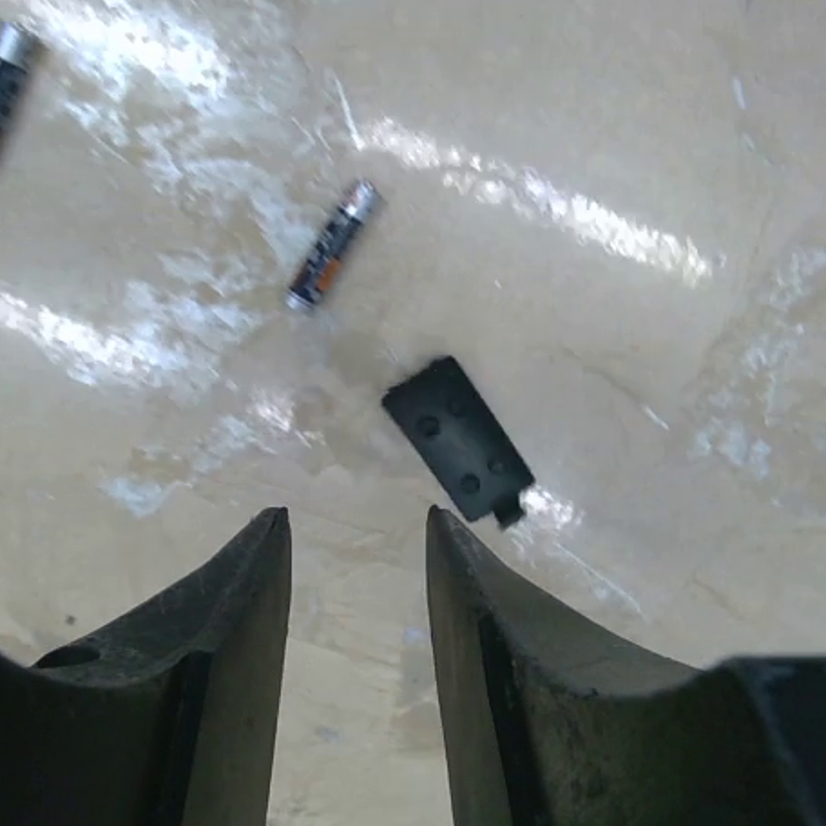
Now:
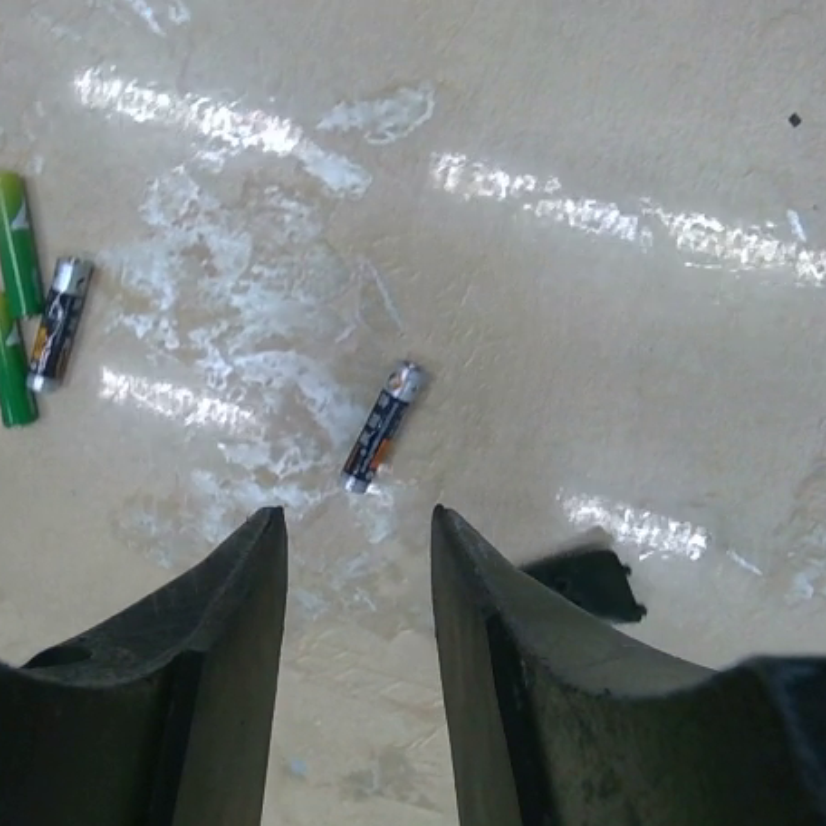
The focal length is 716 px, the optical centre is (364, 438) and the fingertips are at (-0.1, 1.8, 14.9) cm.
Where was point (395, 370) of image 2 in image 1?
[351, 187]
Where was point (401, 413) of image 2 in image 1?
[353, 233]
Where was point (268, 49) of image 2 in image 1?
out of view
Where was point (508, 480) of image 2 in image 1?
[448, 318]
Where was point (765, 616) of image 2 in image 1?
[666, 470]
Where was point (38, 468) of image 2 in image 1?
out of view
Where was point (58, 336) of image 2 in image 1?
out of view
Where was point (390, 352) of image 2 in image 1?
[347, 172]
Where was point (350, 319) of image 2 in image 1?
[310, 134]
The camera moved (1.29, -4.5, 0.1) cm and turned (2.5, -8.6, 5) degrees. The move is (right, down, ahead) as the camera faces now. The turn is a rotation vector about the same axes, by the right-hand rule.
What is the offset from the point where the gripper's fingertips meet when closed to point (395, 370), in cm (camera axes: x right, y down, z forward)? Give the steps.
Match in image 1: (351, 187)
Lens distortion: small
Corrected for the turn = (351, 187) rotated by (-2.5, 8.6, -5) degrees = (438, 218)
Shift in y = 218 - 370 = -152 px
Pixels from centre = 218 - 438 = -220 px
Depth = (focal length * move down - pixels from centre * move ahead) / shift = (716 * (-4.5) - (-220) * 0.1) / (-152) = (-3222 - (-22)) / (-152) = -3200 / (-152) = 21.1 cm
Right of the camera = (x - centre x) * depth / focal length = (395 - 364) * 21.1 / 716 = 0.9 cm
Down from the camera = (y - centre y) * depth / focal length = (370 - 438) * 21.1 / 716 = -2.0 cm
Offset = (right, down, depth) - fingertips = (0.9, -2.0, 21.1) - (-0.1, 1.8, 14.9) = (1.0, -3.8, 6.2) cm
Between the fingers? no
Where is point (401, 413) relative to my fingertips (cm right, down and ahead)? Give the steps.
Match in image 1: (353, 233)
Lens distortion: small
Corrected for the turn = (353, 233) rotated by (-2.5, 8.6, -5) degrees = (444, 262)
Shift in y = 262 - 413 = -151 px
Pixels from centre = 262 - 438 = -176 px
Depth = (focal length * move down - pixels from centre * move ahead) / shift = (716 * (-4.5) - (-176) * 0.1) / (-151) = (-3222 - (-17.6)) / (-151) = -3204.4 / (-151) = 21.2 cm
Right of the camera = (x - centre x) * depth / focal length = (401 - 364) * 21.2 / 716 = 1.1 cm
Down from the camera = (y - centre y) * depth / focal length = (413 - 438) * 21.2 / 716 = -0.7 cm
Offset = (right, down, depth) - fingertips = (1.1, -0.7, 21.2) - (-0.1, 1.8, 14.9) = (1.2, -2.5, 6.3) cm
Between the fingers? no
